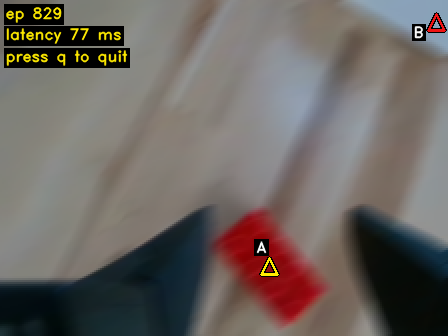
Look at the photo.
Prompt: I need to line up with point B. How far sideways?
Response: Best guess: 0.109 m to the right.

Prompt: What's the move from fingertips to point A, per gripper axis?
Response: Go 0.001 m to the left, 0.057 m down and 0.046 m forward.

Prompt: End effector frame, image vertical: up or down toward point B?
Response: Up, in the image.

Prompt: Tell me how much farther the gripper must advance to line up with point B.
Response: About 0.123 m.

